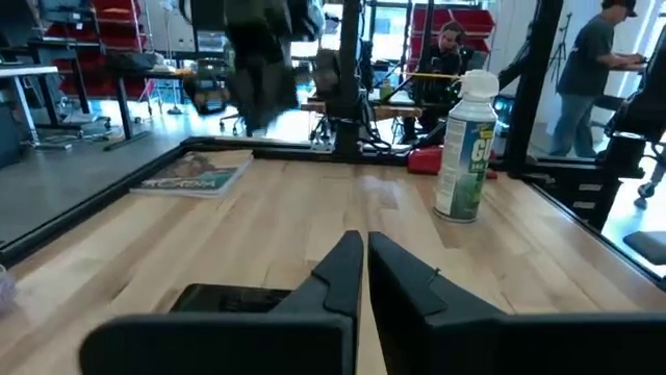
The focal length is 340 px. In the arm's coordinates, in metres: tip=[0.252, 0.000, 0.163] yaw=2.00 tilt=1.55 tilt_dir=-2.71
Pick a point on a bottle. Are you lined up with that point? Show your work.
Bottle: pixel (472, 116)
Where the gripper would land, going straight down: below the picture
Error right in the picture ≈ 0.167 m
Error up in the picture ≈ 0.350 m
Picture right, in the arm's axes = (cos(yaw), sin(yaw)) = (cos(2.00), sin(2.00)) = (-0.416, 0.909)
Picture up, in the arm's axes = (-sin(yaw), cos(yaw)) = (-0.909, -0.416)
Move = error right × picture right + error up × picture up = 0.167 × (-0.416, 0.909) + 0.350 × (-0.909, -0.416) = (-0.388, 0.006) m
Target = tip + move = (0.252, 0.000) + (-0.388, 0.006) = (-0.136, 0.006) m
Length of the move = √((-0.388)² + 0.006²) = 0.388 m
Lined up (within 0.02 m)? 0.388 ≥ 0.02, so no
